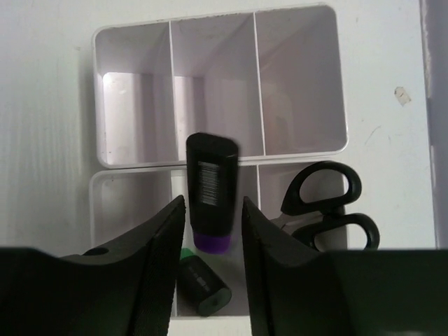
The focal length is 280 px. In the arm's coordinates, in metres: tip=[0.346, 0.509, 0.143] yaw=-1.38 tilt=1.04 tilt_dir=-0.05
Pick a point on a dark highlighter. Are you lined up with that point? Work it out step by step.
Dark highlighter: pixel (212, 154)
Going straight down, the gripper lands at: (212, 202)
Offset right in the image ≈ -0.013 m
Offset up in the image ≈ 0.020 m
Image right, in the arm's axes = (cos(yaw), sin(yaw)) = (cos(-1.38), sin(-1.38)) = (0.190, -0.982)
Image up, in the arm's axes = (-sin(yaw), cos(yaw)) = (0.982, 0.190)
Move = offset right × image right + offset up × image up = -0.013 × (0.190, -0.982) + 0.020 × (0.982, 0.190) = (0.017, 0.017) m
Target = tip + move = (0.346, 0.509) + (0.017, 0.017) = (0.363, 0.526) m
Distance to move = √(0.017² + 0.017²) = 0.024 m
Lined up (within 0.02 m)? 0.024 ≥ 0.02, so no
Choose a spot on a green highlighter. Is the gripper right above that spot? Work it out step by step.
Green highlighter: pixel (199, 285)
Going straight down, the gripper lands at: (212, 202)
Offset right in the image ≈ 0.002 m
Offset up in the image ≈ -0.050 m
Image right, in the arm's axes = (cos(yaw), sin(yaw)) = (cos(-1.38), sin(-1.38)) = (0.190, -0.982)
Image up, in the arm's axes = (-sin(yaw), cos(yaw)) = (0.982, 0.190)
Move = offset right × image right + offset up × image up = 0.002 × (0.190, -0.982) + (-0.050) × (0.982, 0.190) = (-0.049, -0.011) m
Target = tip + move = (0.346, 0.509) + (-0.049, -0.011) = (0.297, 0.498) m
Distance to move = √((-0.049)² + (-0.011)²) = 0.050 m
Lined up (within 0.02 m)? 0.050 ≥ 0.02, so no
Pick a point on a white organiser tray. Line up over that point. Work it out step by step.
White organiser tray: pixel (253, 78)
Going straight down, the gripper lands at: (212, 202)
Offset right in the image ≈ 0.028 m
Offset up in the image ≈ 0.078 m
Image right, in the arm's axes = (cos(yaw), sin(yaw)) = (cos(-1.38), sin(-1.38)) = (0.190, -0.982)
Image up, in the arm's axes = (-sin(yaw), cos(yaw)) = (0.982, 0.190)
Move = offset right × image right + offset up × image up = 0.028 × (0.190, -0.982) + 0.078 × (0.982, 0.190) = (0.082, -0.013) m
Target = tip + move = (0.346, 0.509) + (0.082, -0.013) = (0.428, 0.496) m
Distance to move = √(0.082² + (-0.013)²) = 0.083 m
Lined up before moving (within 0.02 m)? 0.083 ≥ 0.02, so no
